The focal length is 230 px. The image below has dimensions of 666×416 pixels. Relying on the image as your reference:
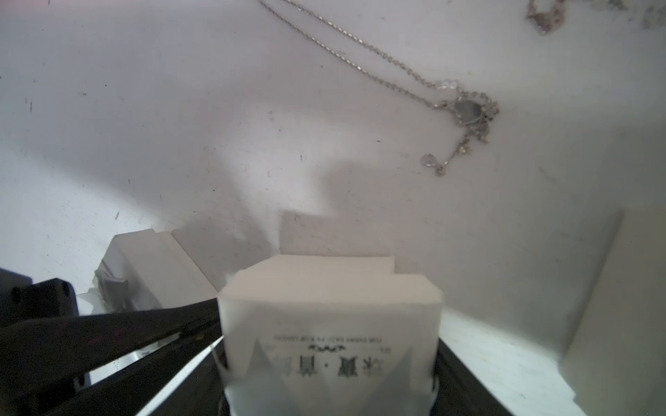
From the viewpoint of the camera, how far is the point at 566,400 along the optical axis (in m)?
0.10

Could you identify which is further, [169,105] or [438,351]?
[169,105]

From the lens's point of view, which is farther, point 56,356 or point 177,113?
point 177,113

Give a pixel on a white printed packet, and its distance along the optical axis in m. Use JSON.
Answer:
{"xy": [329, 309], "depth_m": 0.072}

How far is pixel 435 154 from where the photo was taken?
115mm

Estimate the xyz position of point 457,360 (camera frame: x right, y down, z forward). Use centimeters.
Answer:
(4.1, 4.7, 7.5)

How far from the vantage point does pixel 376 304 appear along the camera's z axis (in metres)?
0.07

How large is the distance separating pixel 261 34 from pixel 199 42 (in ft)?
0.16

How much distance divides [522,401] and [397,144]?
0.13m

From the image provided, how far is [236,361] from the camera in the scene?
0.07 m

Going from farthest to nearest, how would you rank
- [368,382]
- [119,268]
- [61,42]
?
[61,42] > [119,268] > [368,382]

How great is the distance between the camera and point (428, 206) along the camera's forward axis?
117mm

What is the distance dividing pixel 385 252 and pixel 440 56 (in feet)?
0.31

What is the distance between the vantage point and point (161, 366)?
0.09 meters

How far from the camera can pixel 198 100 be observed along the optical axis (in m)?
0.16

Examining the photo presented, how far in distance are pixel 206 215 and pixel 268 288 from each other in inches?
4.34

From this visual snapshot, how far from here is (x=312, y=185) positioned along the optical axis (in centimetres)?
13.7

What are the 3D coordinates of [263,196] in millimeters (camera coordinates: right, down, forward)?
(-43, -5, 148)
